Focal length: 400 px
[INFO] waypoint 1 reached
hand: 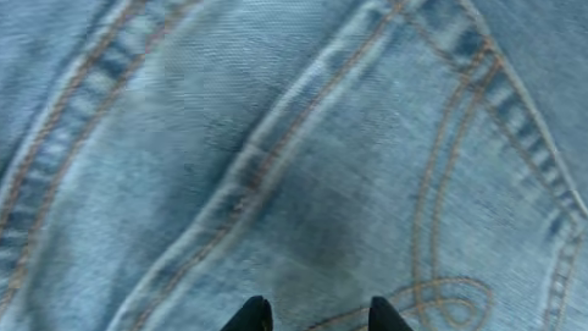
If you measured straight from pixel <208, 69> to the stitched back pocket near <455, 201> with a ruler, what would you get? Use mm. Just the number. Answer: 87
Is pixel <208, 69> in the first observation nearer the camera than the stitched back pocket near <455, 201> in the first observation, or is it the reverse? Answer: pixel <208, 69> in the first observation
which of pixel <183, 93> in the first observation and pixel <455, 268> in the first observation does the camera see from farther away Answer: pixel <455, 268> in the first observation
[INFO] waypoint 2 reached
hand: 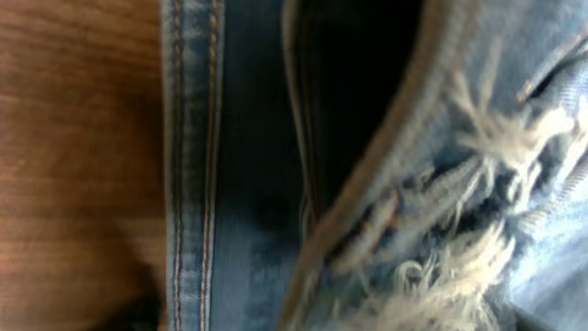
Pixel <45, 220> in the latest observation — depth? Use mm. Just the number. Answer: 80
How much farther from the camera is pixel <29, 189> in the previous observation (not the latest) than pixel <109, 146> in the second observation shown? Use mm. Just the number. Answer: 22
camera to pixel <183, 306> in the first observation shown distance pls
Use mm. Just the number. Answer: 114
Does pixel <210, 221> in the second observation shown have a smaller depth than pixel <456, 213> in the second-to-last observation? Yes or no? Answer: yes
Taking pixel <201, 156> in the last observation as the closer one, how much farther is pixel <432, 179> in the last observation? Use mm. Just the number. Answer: 21
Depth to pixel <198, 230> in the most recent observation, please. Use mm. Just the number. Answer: 92
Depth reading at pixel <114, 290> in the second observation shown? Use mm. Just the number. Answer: 92
